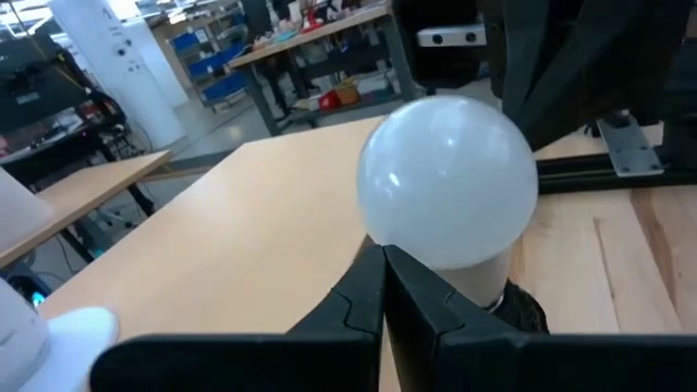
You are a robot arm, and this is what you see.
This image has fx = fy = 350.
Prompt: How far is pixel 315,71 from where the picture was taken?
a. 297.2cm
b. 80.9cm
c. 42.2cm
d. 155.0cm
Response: a

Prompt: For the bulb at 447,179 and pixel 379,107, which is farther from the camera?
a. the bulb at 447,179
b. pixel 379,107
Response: b

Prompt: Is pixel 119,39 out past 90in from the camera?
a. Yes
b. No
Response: a

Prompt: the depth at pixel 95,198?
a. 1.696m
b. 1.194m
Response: b

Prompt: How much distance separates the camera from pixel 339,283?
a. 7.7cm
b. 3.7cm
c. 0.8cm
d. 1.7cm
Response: a

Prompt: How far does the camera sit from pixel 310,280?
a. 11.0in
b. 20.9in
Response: b

